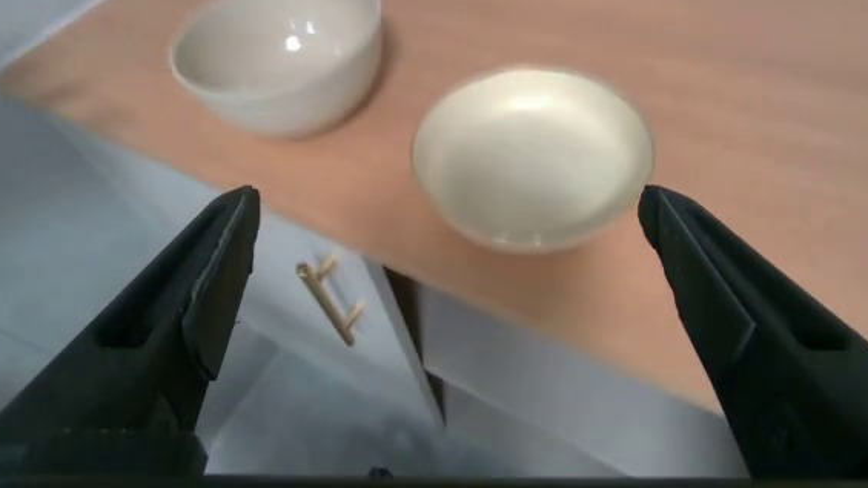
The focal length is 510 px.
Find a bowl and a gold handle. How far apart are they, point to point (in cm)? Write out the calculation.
Bowl: pixel (275, 51), depth ~ 41.8 cm
Gold handle: pixel (311, 275), depth ~ 40.4 cm
Offset in the image plane ~ 18.7 cm
Depth offset = 41.8 - 40.4 = 1.4 cm
Distance = sqrt(offset in the image plane**2 + depth offset**2) = sqrt(18.7**2 + 1.4**2) = 18.8 cm
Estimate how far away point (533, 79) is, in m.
0.358
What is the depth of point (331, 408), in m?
1.008
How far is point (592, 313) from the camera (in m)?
0.251
